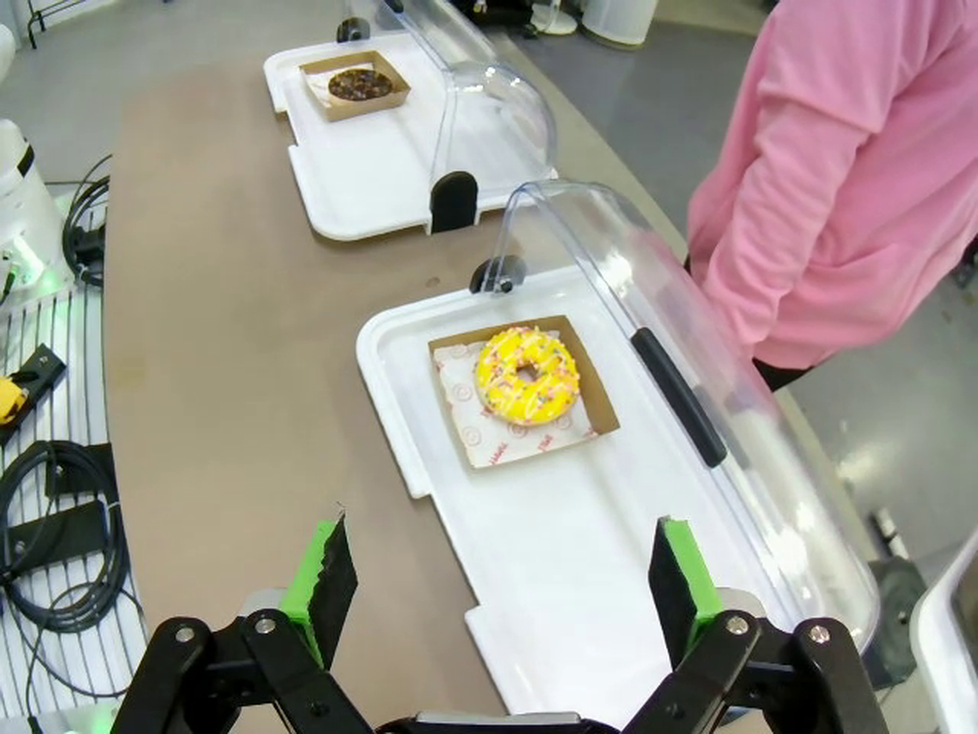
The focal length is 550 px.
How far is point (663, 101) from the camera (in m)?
2.547
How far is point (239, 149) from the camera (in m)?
0.642
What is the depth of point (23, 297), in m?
0.623
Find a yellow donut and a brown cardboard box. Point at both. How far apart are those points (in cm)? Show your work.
Yellow donut: at (527, 404), depth ≈ 48.1 cm
Brown cardboard box: at (602, 419), depth ≈ 49.2 cm
Offset in the image plane ≈ 7.1 cm
Depth offset = 49.2 - 48.1 = 1.1 cm
Straight-line distance = √(offset in the image plane² + depth offset²) = √(7.1² + 1.1²) = 7.2 cm
